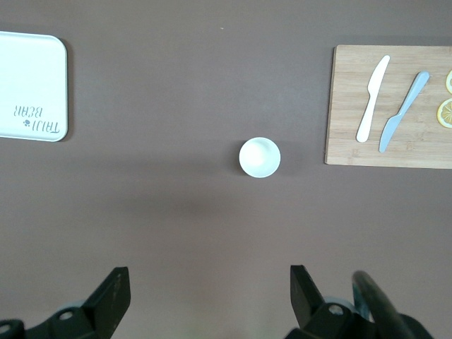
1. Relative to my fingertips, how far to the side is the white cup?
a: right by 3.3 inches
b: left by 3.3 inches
a
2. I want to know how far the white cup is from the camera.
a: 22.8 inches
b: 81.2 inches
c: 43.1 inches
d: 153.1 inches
a
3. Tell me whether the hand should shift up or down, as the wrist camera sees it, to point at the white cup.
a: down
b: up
b
